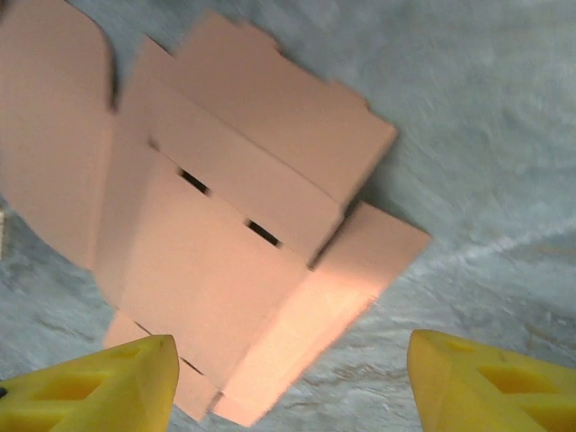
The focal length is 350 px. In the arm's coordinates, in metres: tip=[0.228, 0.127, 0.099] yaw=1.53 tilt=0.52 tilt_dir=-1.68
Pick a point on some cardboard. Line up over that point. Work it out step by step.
Cardboard: pixel (201, 198)
Spot straight below the gripper: (377, 236)
Error right in the image ≈ -0.089 m
Error up in the image ≈ 0.006 m
Image right, in the arm's axes = (cos(yaw), sin(yaw)) = (cos(1.53), sin(1.53)) = (0.041, 0.999)
Image up, in the arm's axes = (-sin(yaw), cos(yaw)) = (-0.999, 0.041)
Move = error right × image right + error up × image up = -0.089 × (0.041, 0.999) + 0.006 × (-0.999, 0.041) = (-0.010, -0.089) m
Target = tip + move = (0.228, 0.127) + (-0.010, -0.089) = (0.218, 0.038) m
Length of the move = √((-0.010)² + (-0.089)²) = 0.090 m
Lined up to begin with (within 0.02 m)? 0.090 ≥ 0.02, so no
